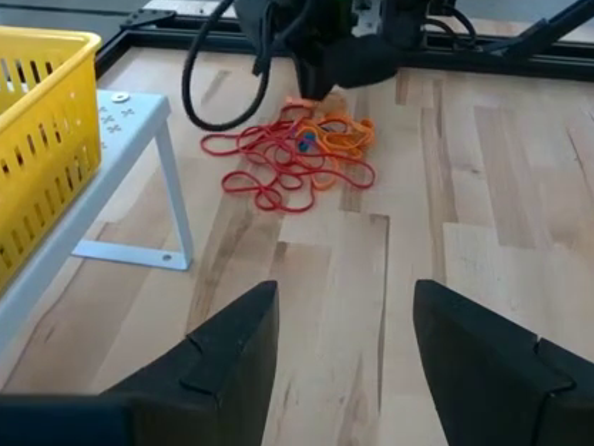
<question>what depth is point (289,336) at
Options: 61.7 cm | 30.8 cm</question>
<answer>30.8 cm</answer>
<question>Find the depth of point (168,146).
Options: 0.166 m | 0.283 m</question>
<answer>0.283 m</answer>
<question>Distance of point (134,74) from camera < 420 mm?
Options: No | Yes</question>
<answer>No</answer>
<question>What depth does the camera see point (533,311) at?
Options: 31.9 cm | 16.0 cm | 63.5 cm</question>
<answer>31.9 cm</answer>
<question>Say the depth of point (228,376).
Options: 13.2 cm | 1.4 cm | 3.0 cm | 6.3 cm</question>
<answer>6.3 cm</answer>
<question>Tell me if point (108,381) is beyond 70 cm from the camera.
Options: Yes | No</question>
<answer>No</answer>
